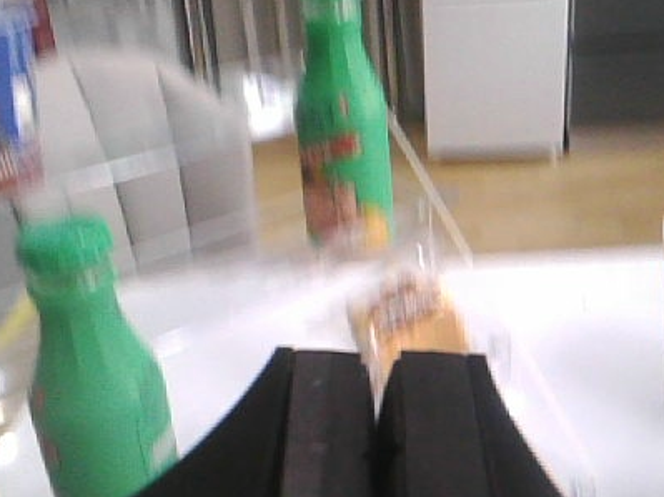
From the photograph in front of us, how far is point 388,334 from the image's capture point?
53.9 cm

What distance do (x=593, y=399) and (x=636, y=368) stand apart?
0.066 meters

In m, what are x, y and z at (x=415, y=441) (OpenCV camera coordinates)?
(0.009, 0.021, 0.090)

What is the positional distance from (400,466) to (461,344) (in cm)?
50.0

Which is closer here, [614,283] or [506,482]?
[506,482]

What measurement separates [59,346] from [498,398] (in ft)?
1.091

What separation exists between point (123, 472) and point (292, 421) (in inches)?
13.81

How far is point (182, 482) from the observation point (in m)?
0.083

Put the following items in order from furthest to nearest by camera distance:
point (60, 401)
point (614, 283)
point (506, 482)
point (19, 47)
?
point (614, 283) > point (19, 47) > point (60, 401) > point (506, 482)

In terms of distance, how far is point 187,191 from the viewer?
5.021 feet

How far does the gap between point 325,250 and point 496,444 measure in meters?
0.469

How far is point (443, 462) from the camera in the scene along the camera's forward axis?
0.285ft

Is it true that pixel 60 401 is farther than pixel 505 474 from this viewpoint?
Yes

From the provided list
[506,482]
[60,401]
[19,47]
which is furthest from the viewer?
[19,47]

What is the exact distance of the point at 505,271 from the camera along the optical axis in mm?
948

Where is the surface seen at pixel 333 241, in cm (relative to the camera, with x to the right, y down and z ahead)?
(0.1, -0.5, 56.0)

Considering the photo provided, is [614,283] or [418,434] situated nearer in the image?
[418,434]

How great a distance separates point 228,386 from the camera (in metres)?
0.797

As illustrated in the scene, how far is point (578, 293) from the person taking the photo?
888 millimetres

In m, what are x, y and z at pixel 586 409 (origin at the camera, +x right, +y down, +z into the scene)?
(0.224, 0.142, 0.711)

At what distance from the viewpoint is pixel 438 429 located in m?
0.093

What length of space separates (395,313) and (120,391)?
0.200 metres

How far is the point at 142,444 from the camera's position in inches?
16.57
